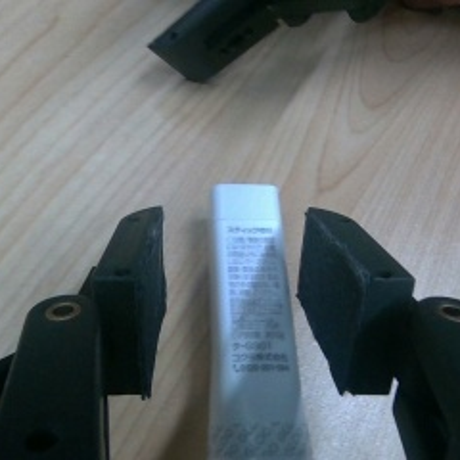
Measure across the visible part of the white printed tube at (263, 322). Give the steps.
True size: about 1.7 cm
Opposite edges: (213, 322), (292, 322)
Size in pixels = 292 - 213 = 79 px
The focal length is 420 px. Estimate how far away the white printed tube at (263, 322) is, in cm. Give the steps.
Depth = focal length * true size / size in pixels = 420 * 1.7 / 79 = 9.0 cm
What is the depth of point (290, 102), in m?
0.160
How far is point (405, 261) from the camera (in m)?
0.134
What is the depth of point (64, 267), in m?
0.127
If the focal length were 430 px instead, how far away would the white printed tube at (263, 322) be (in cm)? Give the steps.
Depth = focal length * true size / size in pixels = 430 * 1.7 / 79 = 9.3 cm
